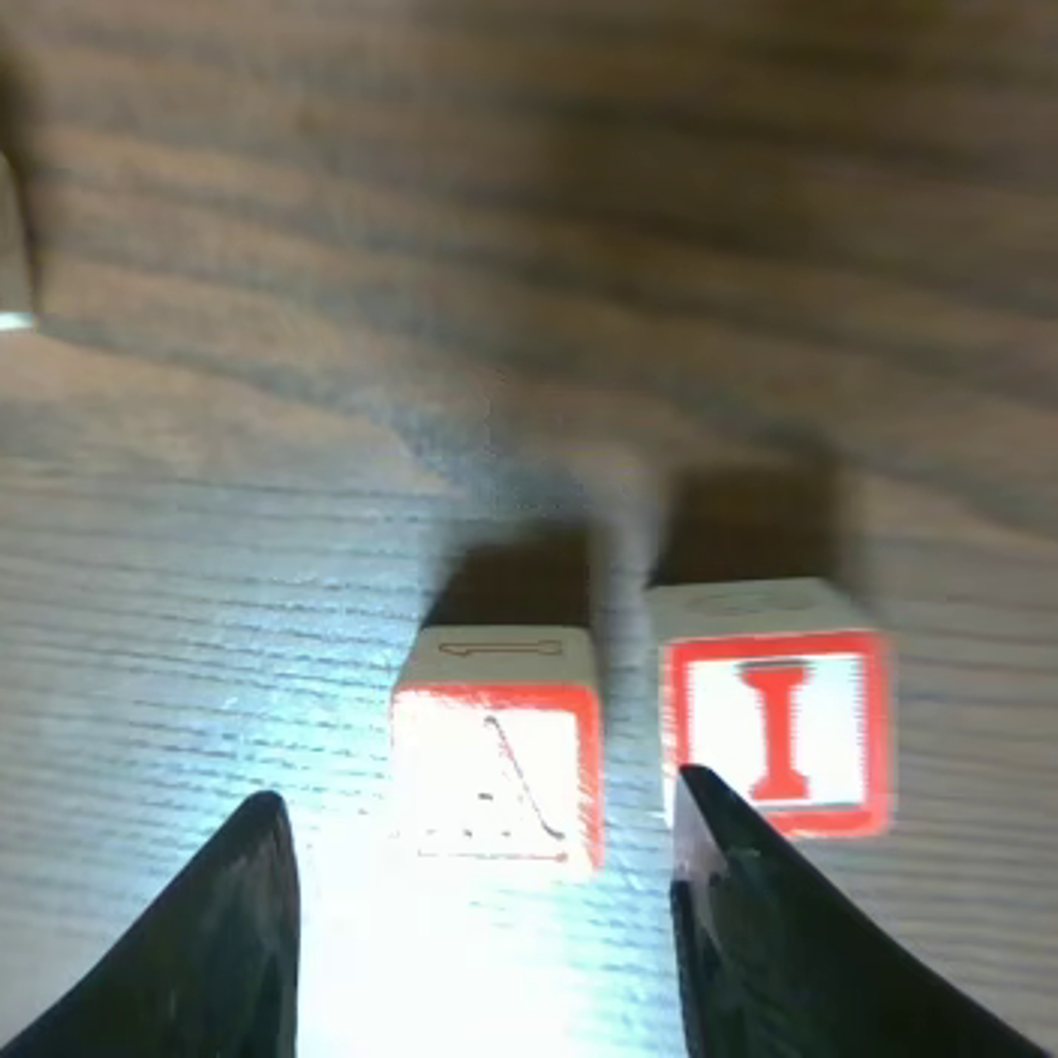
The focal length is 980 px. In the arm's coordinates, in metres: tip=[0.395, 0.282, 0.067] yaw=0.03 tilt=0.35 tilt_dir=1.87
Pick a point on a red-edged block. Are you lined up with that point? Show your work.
Red-edged block: at (776, 671)
Spot straight below the gripper: (485, 730)
Offset right in the image ≈ 0.039 m
Offset up in the image ≈ 0.010 m
Image right, in the arm's axes = (cos(yaw), sin(yaw)) = (cos(0.03), sin(0.03)) = (1.000, 0.030)
Image up, in the arm's axes = (-sin(yaw), cos(yaw)) = (-0.030, 1.000)
Move = offset right · image right + offset up · image up = 0.039 · (1.000, 0.030) + 0.010 · (-0.030, 1.000) = (0.039, 0.011) m
New position = tip + move = (0.395, 0.282) + (0.039, 0.011) = (0.434, 0.293) m
Length of the move = √(0.039² + 0.011²) = 0.041 m
Lined up (within 0.02 m)? 0.041 ≥ 0.02, so no
